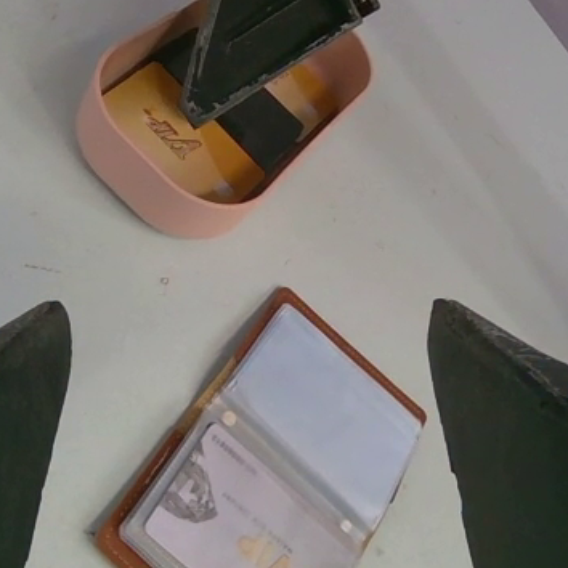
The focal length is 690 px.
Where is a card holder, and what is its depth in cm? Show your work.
Location: (296, 432)
Edge pixels: (182, 416), (362, 553)
Span in pixels = sqrt((362 - 182)^2 + (553 - 416)^2) = 226 px
Actual span ≈ 10.0 cm
Depth = focal length * actual span / span in pixels = 690 * 10.0 / 226 = 30.5 cm
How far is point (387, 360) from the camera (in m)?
0.376
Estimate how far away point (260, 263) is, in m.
0.363
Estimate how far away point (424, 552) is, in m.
0.332
